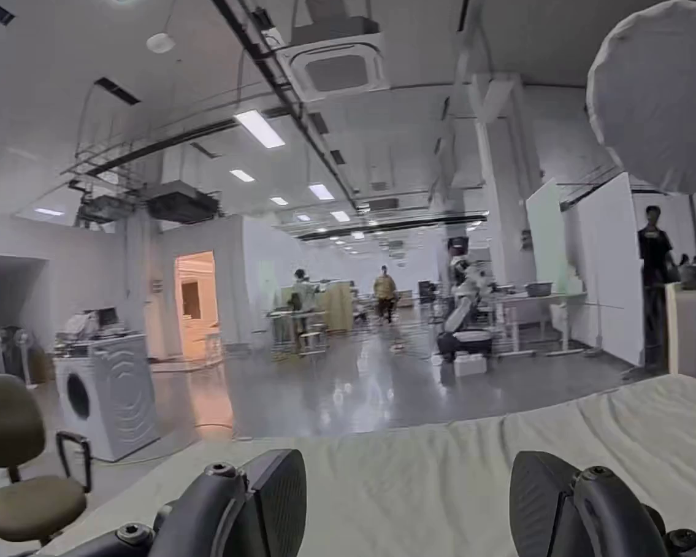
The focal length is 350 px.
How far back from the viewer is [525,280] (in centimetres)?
536.6

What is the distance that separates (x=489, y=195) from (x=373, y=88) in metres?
3.404

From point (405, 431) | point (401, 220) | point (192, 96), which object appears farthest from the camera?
point (401, 220)

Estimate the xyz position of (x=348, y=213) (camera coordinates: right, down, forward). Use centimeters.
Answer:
(-0.7, -148.7, 790.5)

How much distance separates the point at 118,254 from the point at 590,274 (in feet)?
27.679

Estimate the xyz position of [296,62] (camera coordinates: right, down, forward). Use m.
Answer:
(-0.574, -2.098, 3.011)

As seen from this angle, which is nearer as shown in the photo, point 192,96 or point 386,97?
point 192,96

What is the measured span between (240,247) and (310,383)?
158.90 inches

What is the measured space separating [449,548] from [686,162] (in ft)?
5.198

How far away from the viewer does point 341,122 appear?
291.43 inches

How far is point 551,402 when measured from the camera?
2159mm

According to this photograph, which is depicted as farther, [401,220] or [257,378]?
[401,220]

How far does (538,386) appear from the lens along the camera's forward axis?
2.568 m

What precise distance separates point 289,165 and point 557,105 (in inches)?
237.91

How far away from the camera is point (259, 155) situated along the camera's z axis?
25.421 ft

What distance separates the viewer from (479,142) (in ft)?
19.947

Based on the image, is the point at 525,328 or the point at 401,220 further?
the point at 401,220

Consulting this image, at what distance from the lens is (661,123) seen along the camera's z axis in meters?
0.878

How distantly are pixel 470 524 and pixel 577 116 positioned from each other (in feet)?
26.648

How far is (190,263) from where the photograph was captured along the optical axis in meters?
7.386

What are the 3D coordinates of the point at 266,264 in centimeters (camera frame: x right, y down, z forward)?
(-182.9, -33.0, 773.5)

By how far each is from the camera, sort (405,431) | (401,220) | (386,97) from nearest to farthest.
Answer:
(405,431), (386,97), (401,220)

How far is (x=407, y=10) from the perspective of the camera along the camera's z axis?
4.216 metres
